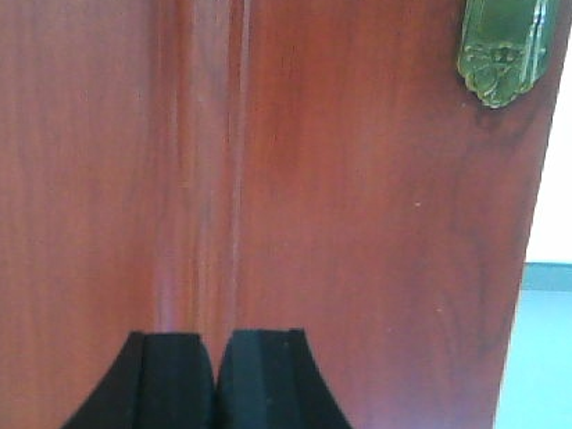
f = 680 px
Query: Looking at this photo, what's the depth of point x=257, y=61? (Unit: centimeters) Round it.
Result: 41 cm
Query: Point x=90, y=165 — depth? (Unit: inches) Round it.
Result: 17 in
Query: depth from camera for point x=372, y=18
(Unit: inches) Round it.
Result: 16 in
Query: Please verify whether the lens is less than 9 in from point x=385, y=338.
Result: No
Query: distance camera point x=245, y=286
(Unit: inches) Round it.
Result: 19 in
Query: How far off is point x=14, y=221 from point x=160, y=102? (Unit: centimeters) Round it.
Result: 14 cm
